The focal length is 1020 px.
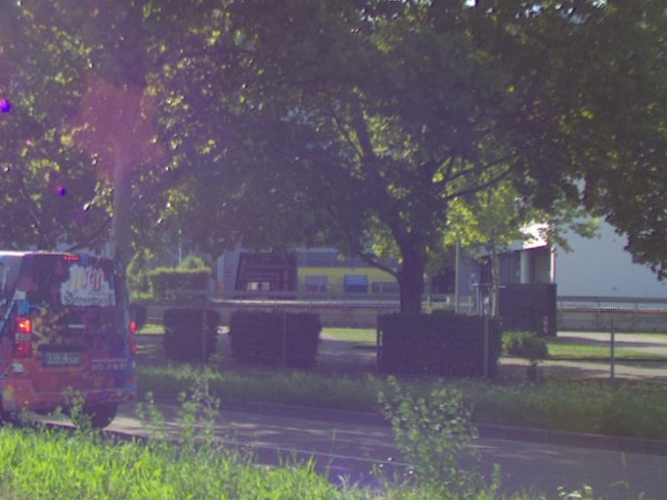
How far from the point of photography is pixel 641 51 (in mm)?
21043

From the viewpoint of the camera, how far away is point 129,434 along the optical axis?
10748 millimetres

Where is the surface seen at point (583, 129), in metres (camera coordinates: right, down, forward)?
(5.40, -2.61, 24.64)

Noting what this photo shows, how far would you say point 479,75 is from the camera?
18.8m

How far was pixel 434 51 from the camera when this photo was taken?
1829cm

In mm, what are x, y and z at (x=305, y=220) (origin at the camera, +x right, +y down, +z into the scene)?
(-890, -833, 30604)

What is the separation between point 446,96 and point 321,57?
2.78 m

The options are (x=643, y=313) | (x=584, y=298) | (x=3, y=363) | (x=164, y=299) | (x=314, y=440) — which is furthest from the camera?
(x=584, y=298)

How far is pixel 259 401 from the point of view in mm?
14433

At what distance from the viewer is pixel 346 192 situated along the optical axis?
24.9 metres

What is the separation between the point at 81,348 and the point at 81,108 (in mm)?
12426

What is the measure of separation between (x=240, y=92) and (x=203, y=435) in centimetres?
1121

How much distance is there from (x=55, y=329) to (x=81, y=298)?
38 cm

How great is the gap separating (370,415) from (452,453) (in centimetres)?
252

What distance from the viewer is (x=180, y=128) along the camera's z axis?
65.8 feet

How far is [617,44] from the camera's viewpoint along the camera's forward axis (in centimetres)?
2109

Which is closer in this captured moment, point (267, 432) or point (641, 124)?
point (267, 432)

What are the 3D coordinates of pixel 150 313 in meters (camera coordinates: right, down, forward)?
(-1.84, 0.62, 10.19)

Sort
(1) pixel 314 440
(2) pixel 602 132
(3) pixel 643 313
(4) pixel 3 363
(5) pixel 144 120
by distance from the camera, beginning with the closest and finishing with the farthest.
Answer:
1. (4) pixel 3 363
2. (1) pixel 314 440
3. (5) pixel 144 120
4. (2) pixel 602 132
5. (3) pixel 643 313

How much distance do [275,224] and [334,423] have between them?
18.4 meters

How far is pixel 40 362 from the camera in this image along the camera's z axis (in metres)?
9.27

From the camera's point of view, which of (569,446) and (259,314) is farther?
(259,314)

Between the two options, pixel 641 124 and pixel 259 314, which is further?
pixel 259 314
